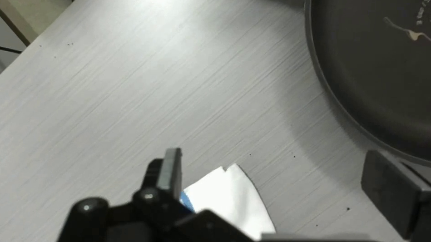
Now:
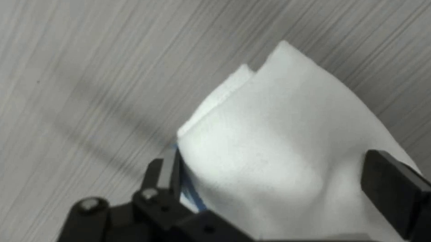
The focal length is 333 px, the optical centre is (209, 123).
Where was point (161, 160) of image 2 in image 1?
on the gripper
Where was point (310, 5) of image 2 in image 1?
[248, 163]
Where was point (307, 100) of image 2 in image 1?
[241, 197]
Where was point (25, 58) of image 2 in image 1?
[135, 159]
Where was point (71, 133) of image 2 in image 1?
hidden
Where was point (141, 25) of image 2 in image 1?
[186, 157]
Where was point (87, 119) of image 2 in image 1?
hidden
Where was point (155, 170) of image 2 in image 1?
on the gripper
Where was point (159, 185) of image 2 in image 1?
on the gripper
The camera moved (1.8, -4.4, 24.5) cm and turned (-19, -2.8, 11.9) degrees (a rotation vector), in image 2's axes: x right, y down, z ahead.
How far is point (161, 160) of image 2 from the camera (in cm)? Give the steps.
Same point in image 1: it moves with the camera, so can't triangulate
Depth ≈ 14.6 cm
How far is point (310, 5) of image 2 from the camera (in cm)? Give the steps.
Same point in image 1: (248, 163)
Lens distortion: small
Without the rotation = (248, 163) rotated by (19, 2.8, -11.9) degrees = (261, 41)
Disparity in x = 261 − 310 = -49 px
Pixels from centre = 261 − 209 = 52 px
Depth = (focal length × move right − pixels from centre × move ahead) / disparity = (333 × 1.8 − 52 × 24.5) / (-49) = (599.4 − 1274) / (-49) = -674.6 / (-49) = 13.8 cm
